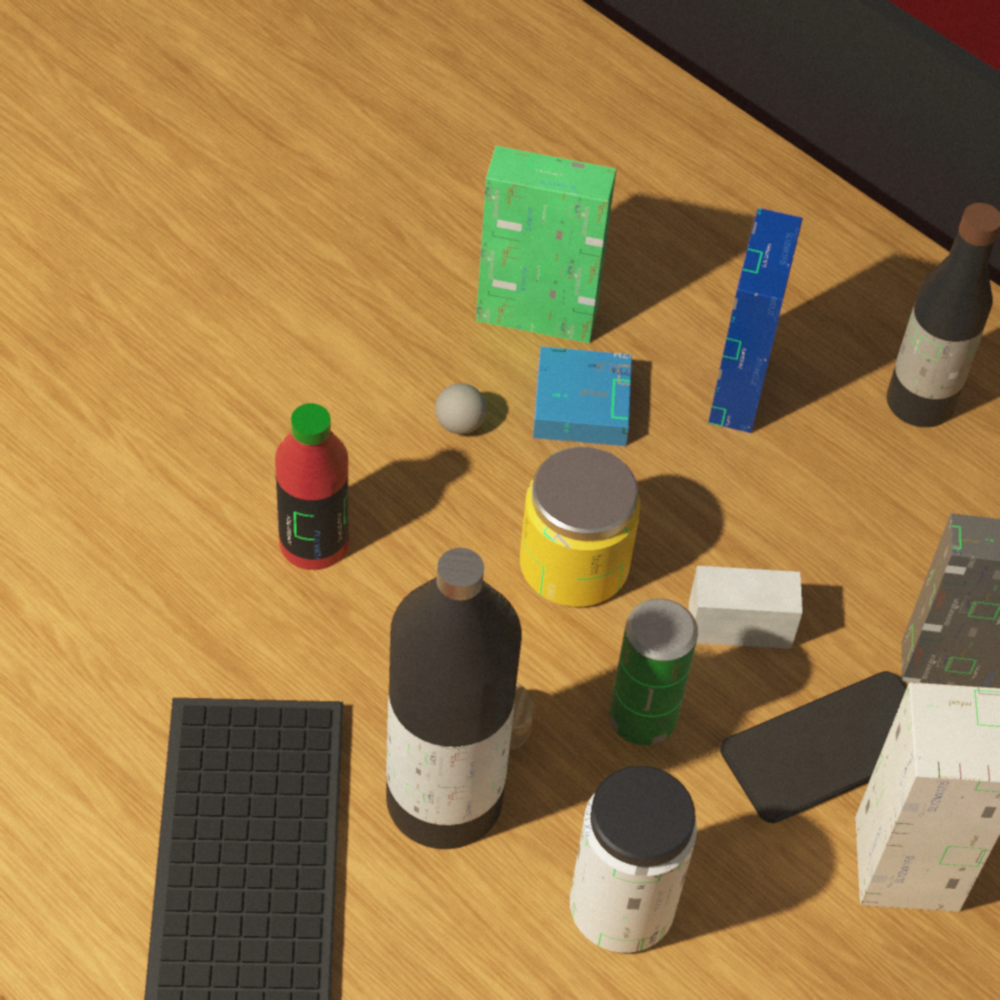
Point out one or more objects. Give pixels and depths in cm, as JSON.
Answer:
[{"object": "box", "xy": [754, 319], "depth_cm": 175.6}, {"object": "bottle", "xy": [451, 704], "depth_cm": 145.8}]

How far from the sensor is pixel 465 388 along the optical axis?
183.0 cm

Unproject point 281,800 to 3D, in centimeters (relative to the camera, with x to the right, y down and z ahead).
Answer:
(-16.1, 22.2, 162.8)

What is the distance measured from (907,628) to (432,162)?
63.7 cm

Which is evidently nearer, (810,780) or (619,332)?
(810,780)

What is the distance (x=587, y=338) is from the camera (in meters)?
1.914

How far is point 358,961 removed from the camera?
1.576 m

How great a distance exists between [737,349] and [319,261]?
401 mm

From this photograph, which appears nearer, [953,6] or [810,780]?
[810,780]

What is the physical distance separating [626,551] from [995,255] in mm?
581

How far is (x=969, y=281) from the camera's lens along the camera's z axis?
1.751 m

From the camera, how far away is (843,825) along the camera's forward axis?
1660 mm

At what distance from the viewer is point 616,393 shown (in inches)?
73.00

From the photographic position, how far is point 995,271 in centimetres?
209.3

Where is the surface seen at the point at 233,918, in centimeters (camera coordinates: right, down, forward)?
(-19.0, 29.8, 157.2)

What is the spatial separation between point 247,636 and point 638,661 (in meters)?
0.326

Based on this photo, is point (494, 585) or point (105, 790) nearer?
point (105, 790)

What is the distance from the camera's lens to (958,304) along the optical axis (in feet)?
5.787
